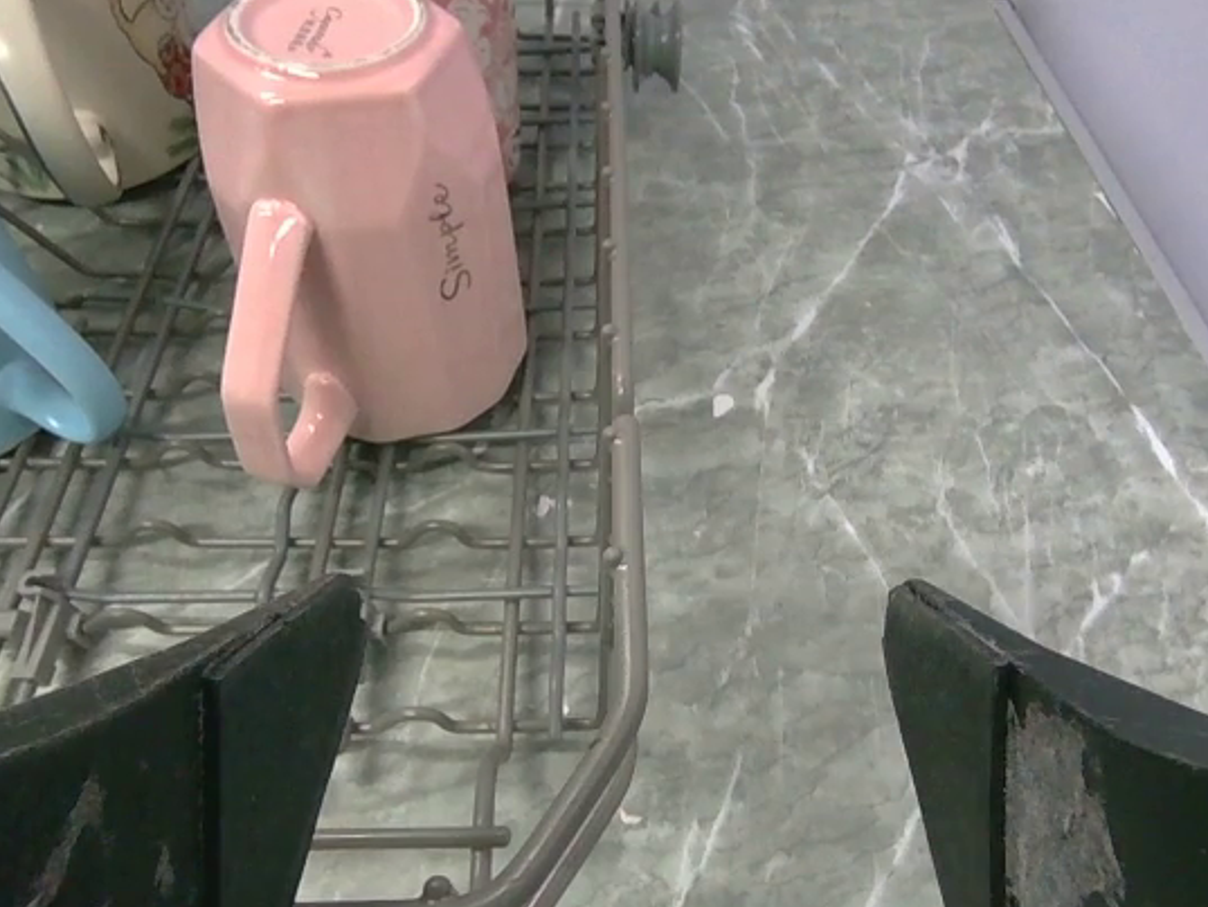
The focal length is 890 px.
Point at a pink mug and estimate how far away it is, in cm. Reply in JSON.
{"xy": [340, 102], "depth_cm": 20.0}
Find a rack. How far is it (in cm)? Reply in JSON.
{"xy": [491, 539], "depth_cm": 27.6}
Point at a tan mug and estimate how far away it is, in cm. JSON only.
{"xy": [32, 106], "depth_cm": 26.5}
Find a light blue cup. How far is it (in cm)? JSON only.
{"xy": [5, 370], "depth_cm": 25.4}
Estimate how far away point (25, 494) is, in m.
0.274
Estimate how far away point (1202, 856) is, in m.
0.067
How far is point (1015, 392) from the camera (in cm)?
33.0
